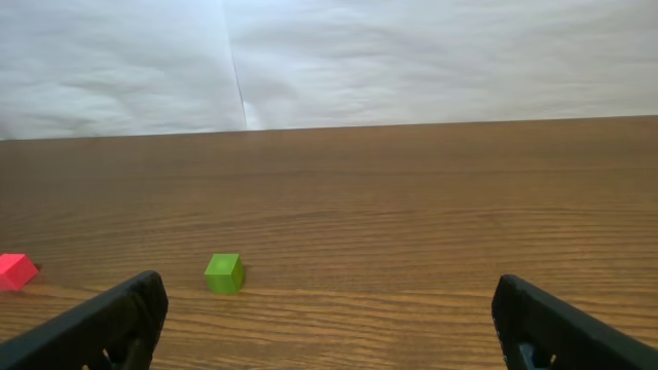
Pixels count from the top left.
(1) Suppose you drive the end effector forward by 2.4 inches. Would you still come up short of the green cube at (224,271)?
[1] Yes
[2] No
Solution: [1] Yes
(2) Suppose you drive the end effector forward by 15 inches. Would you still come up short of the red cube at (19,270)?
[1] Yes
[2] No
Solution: [2] No
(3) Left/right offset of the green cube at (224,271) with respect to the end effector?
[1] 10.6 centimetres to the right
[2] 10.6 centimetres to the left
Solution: [2] 10.6 centimetres to the left
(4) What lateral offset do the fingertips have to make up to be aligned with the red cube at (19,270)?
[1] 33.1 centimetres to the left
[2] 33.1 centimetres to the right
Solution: [1] 33.1 centimetres to the left
